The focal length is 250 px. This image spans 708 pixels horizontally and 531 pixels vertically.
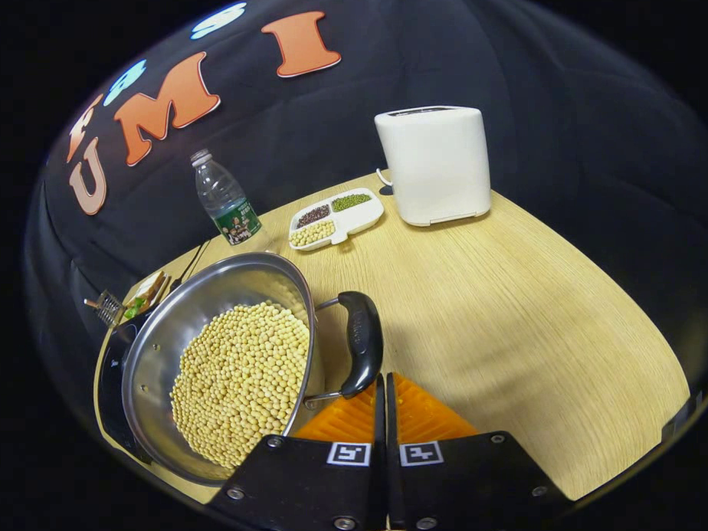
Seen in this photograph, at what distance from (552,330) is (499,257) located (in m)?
0.11

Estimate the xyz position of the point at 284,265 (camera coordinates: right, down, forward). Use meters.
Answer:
(-0.065, 0.000, 0.223)

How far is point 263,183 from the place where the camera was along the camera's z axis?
61.6 cm

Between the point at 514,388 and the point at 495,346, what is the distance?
4.3 centimetres

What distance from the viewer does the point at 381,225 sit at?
0.35 metres

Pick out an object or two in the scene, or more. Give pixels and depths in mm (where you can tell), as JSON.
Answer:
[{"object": "cooktop", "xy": [109, 388]}, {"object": "pot", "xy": [189, 334], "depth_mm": 262}]

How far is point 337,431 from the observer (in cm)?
8.0

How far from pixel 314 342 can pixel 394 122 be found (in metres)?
0.25

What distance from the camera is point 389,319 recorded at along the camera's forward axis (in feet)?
0.71

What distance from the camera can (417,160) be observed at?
0.24 metres

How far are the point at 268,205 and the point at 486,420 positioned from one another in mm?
705

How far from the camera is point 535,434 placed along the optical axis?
3.50 inches

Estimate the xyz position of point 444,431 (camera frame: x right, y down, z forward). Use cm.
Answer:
(3.4, 7.6, 7.3)

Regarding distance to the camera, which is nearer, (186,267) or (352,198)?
(352,198)

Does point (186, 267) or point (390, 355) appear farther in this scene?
point (186, 267)

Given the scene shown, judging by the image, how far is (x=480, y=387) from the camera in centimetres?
13.7

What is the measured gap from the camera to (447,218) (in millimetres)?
283

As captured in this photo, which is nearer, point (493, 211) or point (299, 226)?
point (493, 211)
